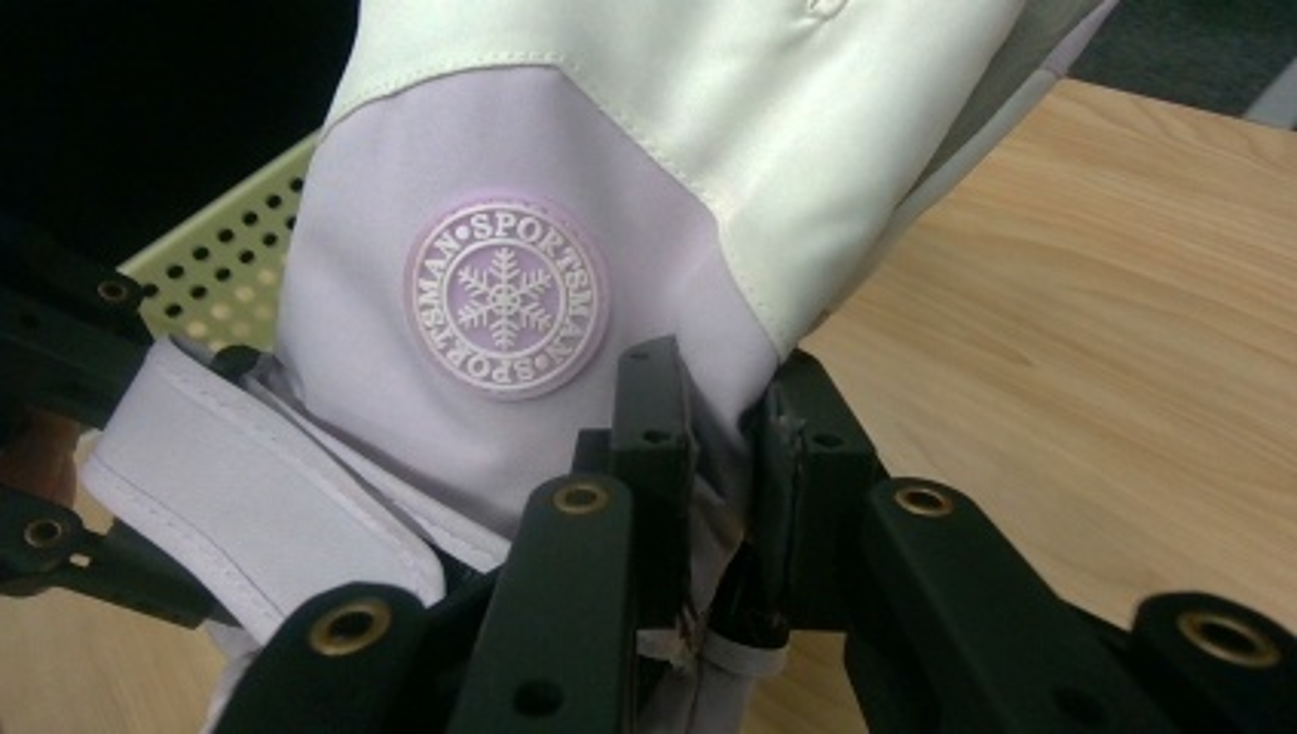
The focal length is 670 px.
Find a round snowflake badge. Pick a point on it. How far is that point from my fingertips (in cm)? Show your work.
Where the fingertips would meet: at (700, 405), depth ≈ 11.2 cm
Round snowflake badge: at (506, 298), depth ≈ 9.5 cm
Forward = object depth − fingertip depth = 9.5 − 11.2 = -1.7 cm
Right of the fingertips ≈ -2.9 cm
Down from the fingertips ≈ -1.6 cm
Total distance = √(forward² + right² + down²) = √((-1.7)² + (-2.9)² + (-1.6)²) = 3.7 cm
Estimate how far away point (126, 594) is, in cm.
12.6
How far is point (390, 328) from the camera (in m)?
0.10
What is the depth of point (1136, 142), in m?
0.34
